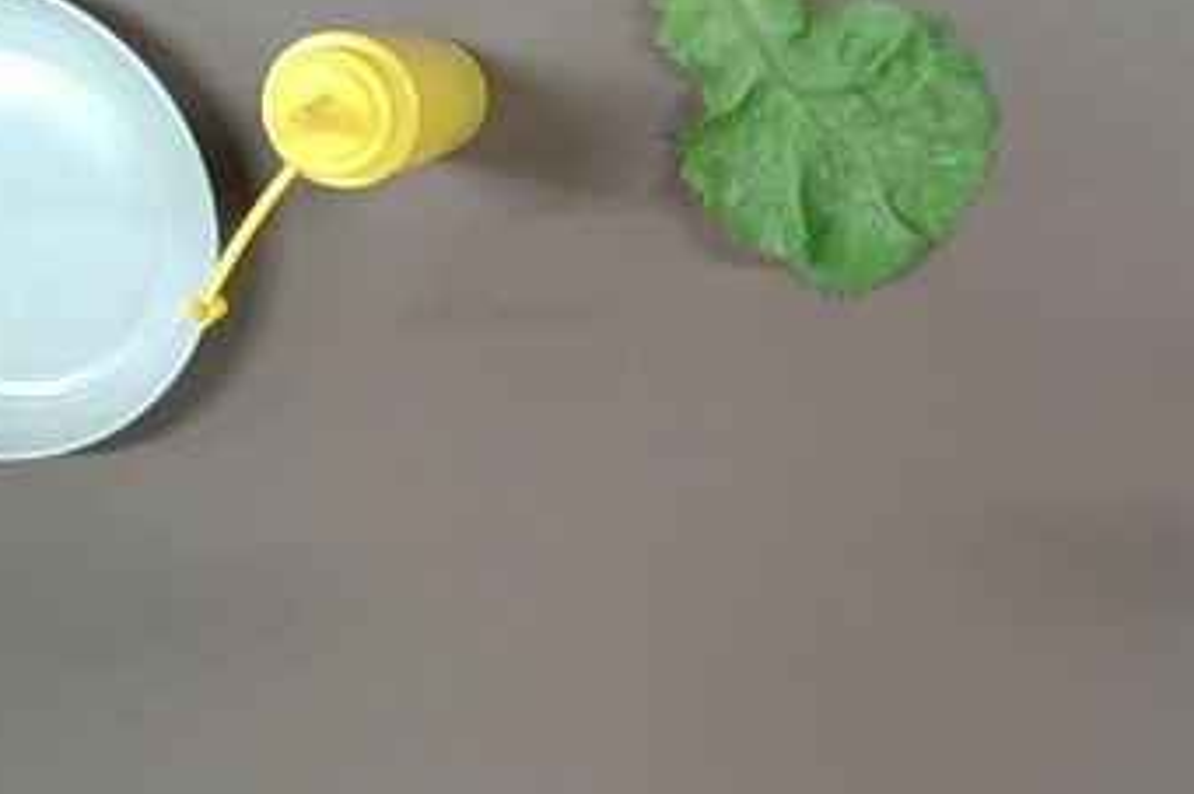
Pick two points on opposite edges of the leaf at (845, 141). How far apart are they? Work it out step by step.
Actual span ≈ 14.5 cm
Opposite edges: (655, 10), (955, 216)
Span in the image = √((955 − 655)² + (216 − 10)²) = 364 px
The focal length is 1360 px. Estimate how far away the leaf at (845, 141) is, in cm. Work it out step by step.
Distance = focal length × actual span / span in the image = 1360 × 14.5 / 364 = 54.2 cm
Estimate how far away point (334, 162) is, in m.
0.408
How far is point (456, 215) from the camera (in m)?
0.562
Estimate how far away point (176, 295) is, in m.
0.559
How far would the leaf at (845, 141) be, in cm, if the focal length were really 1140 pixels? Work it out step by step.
Distance = focal length × actual span / span in the image = 1140 × 14.5 / 364 = 45.4 cm
